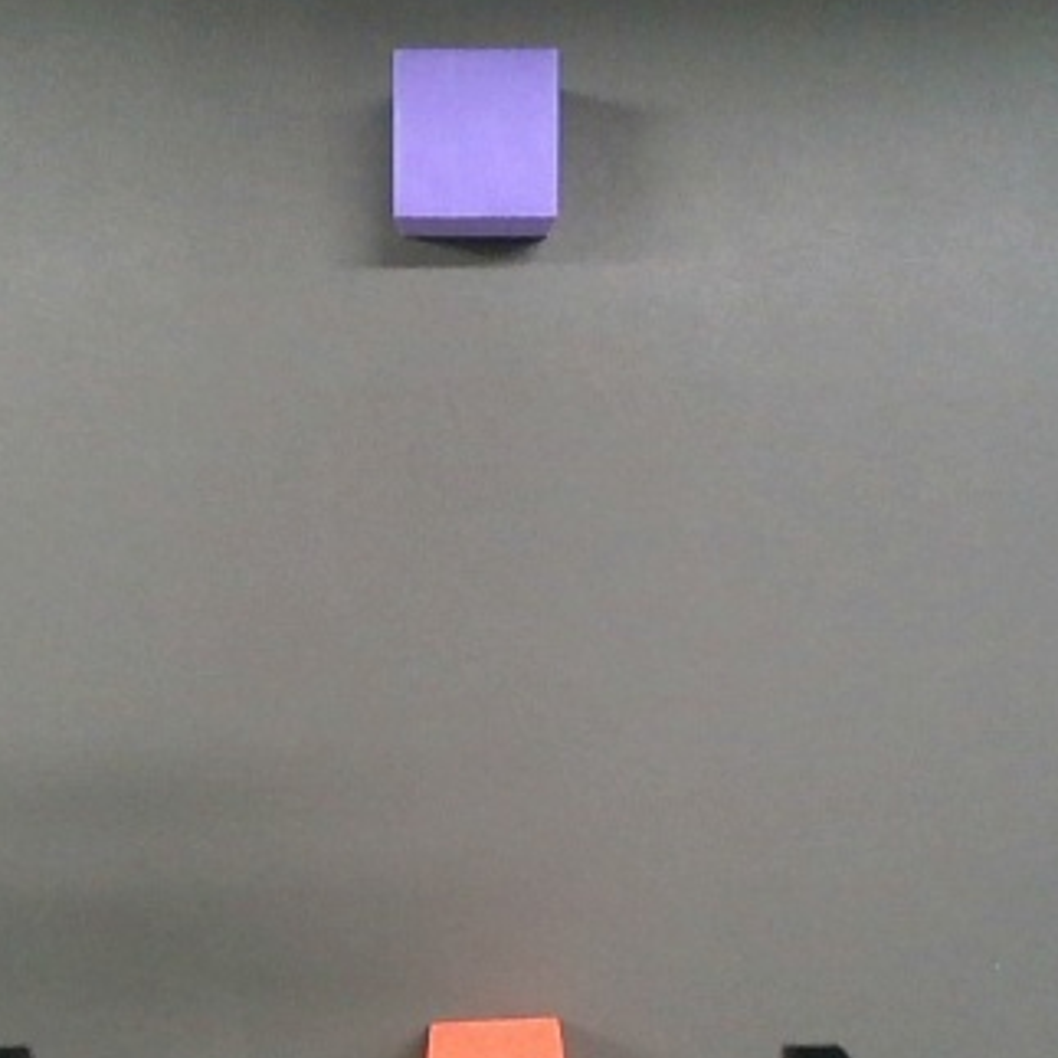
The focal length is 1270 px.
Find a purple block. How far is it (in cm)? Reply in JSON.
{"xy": [476, 113], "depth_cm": 47.0}
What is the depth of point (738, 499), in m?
0.551
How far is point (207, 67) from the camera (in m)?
0.520
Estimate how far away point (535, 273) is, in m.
0.534
